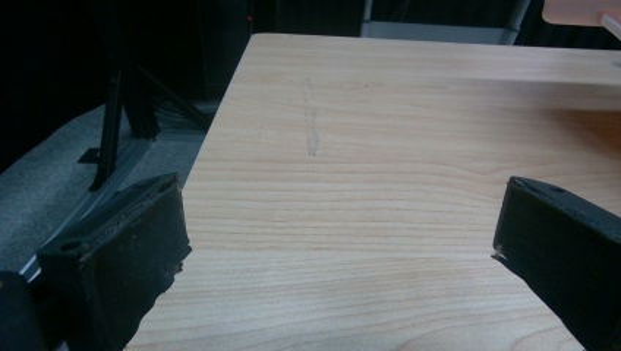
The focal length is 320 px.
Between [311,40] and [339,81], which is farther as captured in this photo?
[311,40]

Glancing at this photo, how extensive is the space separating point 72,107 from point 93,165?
32.2 centimetres

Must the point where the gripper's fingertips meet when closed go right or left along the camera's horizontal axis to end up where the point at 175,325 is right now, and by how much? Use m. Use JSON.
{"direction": "left", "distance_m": 0.064}

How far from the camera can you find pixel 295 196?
0.192 m

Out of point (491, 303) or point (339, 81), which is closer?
point (491, 303)

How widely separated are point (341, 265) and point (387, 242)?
0.097 feet

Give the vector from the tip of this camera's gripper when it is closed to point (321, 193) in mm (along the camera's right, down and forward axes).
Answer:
(-3, 4, 81)

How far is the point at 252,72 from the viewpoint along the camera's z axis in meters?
0.347

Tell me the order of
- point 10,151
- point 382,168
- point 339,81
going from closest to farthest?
point 382,168 < point 339,81 < point 10,151

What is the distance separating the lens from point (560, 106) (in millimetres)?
318

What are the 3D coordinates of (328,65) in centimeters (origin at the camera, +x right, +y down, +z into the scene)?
(2.1, -13.2, 37.7)

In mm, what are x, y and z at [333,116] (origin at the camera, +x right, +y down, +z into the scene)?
(19, -51, 275)

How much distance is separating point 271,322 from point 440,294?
7.7 centimetres

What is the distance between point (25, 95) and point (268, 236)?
126.8 cm

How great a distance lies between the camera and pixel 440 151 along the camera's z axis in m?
0.240

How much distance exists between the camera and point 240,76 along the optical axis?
1.100 ft

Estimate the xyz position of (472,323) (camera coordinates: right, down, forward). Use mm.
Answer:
(69, 63, 134)

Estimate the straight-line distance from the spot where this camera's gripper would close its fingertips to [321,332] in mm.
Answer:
58

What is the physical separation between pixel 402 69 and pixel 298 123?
186 mm

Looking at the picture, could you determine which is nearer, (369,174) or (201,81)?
(369,174)

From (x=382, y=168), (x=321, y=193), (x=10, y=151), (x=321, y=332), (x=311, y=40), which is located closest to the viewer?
(x=321, y=332)

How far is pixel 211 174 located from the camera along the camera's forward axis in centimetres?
20.4

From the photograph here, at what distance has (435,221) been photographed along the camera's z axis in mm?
181

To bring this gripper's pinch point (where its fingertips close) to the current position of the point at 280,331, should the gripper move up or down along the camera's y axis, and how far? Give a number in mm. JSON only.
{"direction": "down", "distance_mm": 55}

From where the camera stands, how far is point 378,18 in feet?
3.625

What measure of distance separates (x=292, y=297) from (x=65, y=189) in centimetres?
107.3

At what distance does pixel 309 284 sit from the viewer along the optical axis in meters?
0.146
